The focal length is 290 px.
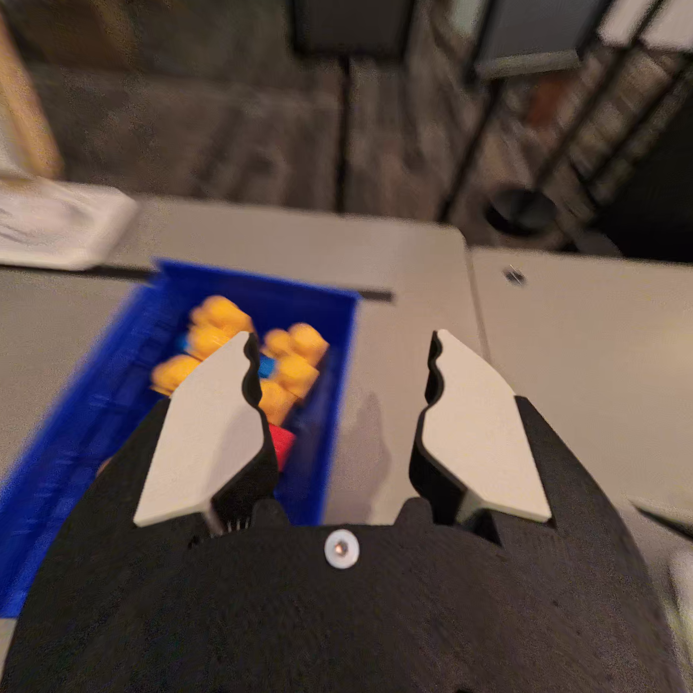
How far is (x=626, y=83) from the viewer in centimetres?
272.4

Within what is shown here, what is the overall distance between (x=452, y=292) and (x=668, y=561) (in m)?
0.392

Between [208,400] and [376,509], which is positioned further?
[376,509]

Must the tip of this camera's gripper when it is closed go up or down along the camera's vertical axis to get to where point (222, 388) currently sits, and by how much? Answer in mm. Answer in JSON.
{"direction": "down", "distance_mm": 20}

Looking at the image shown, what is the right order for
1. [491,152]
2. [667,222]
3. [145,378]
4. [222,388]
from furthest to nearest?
[491,152], [667,222], [145,378], [222,388]

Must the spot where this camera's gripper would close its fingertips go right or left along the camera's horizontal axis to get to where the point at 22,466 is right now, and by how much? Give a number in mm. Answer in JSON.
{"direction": "left", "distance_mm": 222}

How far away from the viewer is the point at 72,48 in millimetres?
2212

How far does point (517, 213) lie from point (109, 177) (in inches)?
88.40

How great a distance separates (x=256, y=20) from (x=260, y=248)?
164.70 inches

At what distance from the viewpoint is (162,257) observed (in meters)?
0.429

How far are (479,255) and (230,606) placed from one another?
572mm

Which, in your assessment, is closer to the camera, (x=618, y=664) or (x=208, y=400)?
(x=618, y=664)

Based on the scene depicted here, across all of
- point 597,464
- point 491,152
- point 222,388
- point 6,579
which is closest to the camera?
point 222,388

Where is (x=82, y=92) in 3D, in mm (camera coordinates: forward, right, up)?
(2065, -1873, 1806)

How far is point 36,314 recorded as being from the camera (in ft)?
1.210

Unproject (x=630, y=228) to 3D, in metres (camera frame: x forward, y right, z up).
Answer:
(0.736, 0.720, 0.299)

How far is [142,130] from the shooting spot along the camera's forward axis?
186.6cm

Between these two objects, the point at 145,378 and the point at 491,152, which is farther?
the point at 491,152

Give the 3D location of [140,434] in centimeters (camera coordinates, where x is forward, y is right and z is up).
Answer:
(7.6, -5.4, -2.3)

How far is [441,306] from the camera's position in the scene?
1.384ft

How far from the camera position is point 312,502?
22.8cm

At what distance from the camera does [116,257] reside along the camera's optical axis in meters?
0.423

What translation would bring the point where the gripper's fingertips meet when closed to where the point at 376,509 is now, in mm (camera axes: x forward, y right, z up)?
(149, 32, -172)

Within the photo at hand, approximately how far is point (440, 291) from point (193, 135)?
2228 mm

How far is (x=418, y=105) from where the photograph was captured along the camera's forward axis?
7.411 feet

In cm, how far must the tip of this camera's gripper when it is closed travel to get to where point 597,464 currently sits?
41.0

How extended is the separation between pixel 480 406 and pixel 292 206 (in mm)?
1726
